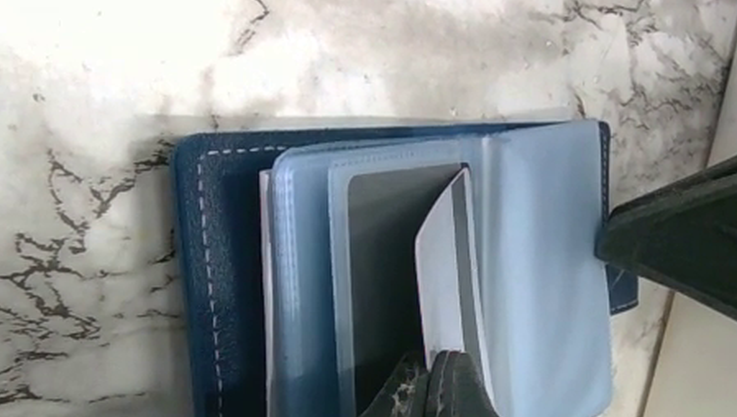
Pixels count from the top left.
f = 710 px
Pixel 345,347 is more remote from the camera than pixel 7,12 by 1 in.
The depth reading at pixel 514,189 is 7 in.
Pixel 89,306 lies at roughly 5 in from the camera.
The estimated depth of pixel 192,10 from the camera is 5 in.
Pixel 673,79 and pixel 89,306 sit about 9 in from each other.
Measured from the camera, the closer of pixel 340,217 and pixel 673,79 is pixel 340,217.
